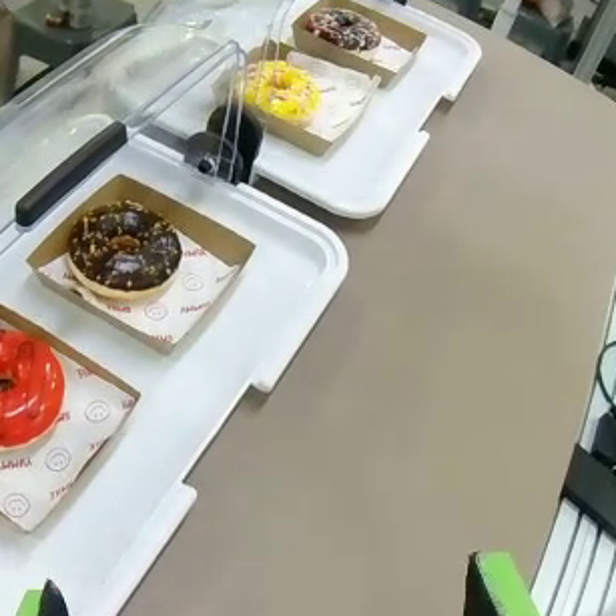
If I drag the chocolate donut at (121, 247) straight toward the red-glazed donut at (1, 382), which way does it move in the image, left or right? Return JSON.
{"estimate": "left"}
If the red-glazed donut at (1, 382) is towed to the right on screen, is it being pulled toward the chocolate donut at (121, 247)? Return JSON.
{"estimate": "yes"}
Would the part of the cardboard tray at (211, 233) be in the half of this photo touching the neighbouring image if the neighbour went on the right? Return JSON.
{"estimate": "no"}
